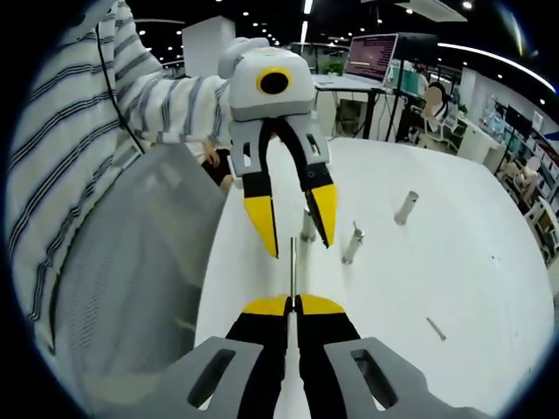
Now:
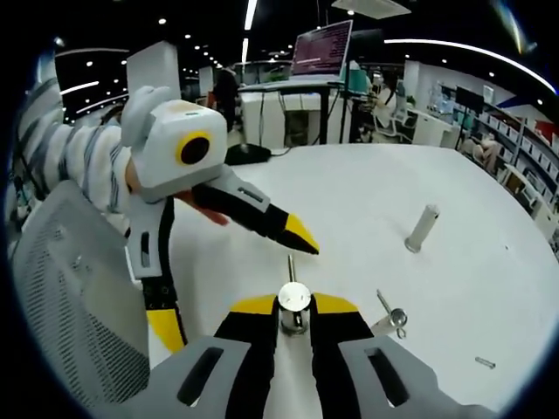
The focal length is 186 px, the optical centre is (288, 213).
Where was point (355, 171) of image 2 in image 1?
[379, 164]
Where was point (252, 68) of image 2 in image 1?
[311, 50]
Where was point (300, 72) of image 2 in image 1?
[351, 72]
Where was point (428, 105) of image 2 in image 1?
[480, 118]
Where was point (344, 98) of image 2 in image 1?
[396, 95]
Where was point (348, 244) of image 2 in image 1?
[355, 208]
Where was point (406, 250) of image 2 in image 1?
[394, 222]
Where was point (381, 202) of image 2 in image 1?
[388, 189]
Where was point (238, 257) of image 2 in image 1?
[285, 201]
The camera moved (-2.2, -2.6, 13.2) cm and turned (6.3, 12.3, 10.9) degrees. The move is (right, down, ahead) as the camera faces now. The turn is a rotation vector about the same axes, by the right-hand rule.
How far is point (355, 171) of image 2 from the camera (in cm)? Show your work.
In image 1: (379, 164)
Lens distortion: too large to triangulate
Depth by eye ~ 35.4 cm
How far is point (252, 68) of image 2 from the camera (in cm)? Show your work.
In image 1: (311, 50)
Lens distortion: too large to triangulate
Depth by eye ~ 390.7 cm
